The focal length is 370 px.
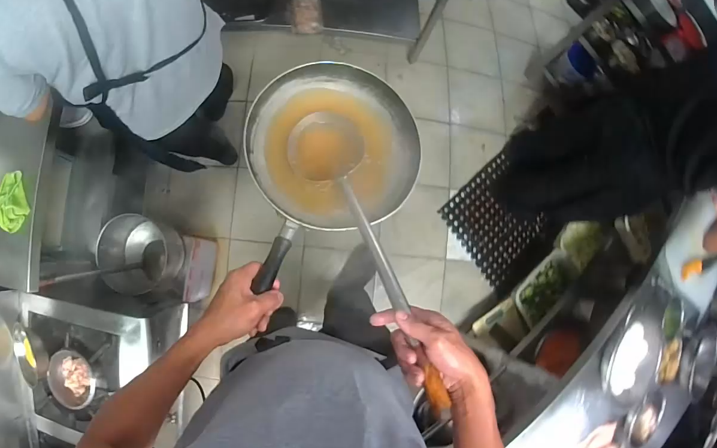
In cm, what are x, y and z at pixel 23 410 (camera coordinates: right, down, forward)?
(-87.2, 50.5, 58.1)

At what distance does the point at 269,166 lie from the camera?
60.7 centimetres

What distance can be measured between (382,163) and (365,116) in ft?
0.290

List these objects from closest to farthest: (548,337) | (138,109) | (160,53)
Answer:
(160,53) < (138,109) < (548,337)

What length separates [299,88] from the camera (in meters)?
0.605

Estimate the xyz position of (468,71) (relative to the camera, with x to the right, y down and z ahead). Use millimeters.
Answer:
(561, -733, 1637)

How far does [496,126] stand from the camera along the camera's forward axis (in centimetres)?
163.8

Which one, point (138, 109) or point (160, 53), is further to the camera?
point (138, 109)

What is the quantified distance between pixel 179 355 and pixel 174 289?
71.1 centimetres

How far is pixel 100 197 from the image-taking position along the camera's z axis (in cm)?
93.1

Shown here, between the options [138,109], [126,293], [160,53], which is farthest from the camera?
[126,293]

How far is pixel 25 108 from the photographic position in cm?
40.3

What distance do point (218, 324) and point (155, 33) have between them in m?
0.500

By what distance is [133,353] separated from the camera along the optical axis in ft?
2.199

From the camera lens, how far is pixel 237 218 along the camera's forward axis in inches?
57.04

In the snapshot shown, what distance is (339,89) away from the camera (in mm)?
627

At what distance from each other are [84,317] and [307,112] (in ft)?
2.332

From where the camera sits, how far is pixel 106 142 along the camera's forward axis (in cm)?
96.5

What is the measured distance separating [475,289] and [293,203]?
1.149 meters

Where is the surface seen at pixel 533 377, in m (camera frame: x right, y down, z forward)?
(0.486, 0.392, 0.849)

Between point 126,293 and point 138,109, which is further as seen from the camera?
point 126,293

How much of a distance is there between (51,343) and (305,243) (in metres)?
1.007
